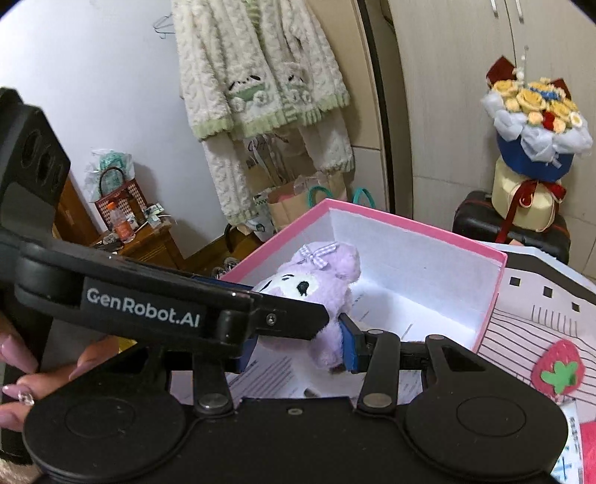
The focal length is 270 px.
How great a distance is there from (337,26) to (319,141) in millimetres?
485

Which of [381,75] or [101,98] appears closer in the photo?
[381,75]

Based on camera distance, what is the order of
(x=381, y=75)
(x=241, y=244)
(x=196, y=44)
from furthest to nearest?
(x=241, y=244), (x=196, y=44), (x=381, y=75)

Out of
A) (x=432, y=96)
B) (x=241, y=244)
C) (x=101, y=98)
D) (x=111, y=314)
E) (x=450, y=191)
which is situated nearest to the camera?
(x=111, y=314)

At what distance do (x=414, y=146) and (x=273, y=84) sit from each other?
1.630 ft

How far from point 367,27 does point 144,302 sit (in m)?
0.689

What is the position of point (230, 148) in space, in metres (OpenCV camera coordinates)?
(-0.209, -0.361, 0.845)

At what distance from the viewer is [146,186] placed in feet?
4.015

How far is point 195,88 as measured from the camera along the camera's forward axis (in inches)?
25.81

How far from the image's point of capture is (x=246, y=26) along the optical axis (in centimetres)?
61.8

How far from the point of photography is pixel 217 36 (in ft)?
1.962

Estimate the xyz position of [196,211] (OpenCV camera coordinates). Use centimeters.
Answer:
(-54.1, -26.1, 145.9)

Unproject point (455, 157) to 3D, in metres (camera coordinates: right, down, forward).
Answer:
(0.500, -0.314, 0.720)

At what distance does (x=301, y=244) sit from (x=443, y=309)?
174 mm

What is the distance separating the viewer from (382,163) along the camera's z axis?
1.052 m

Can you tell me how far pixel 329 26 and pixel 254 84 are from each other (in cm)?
40.2

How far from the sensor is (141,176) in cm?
118.5

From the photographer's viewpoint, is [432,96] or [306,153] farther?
[306,153]

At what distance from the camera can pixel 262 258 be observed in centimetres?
27.2

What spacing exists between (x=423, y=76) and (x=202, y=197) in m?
1.232

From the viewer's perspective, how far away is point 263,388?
0.265 meters

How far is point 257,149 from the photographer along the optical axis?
4.462 ft

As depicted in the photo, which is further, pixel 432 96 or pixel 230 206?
pixel 230 206
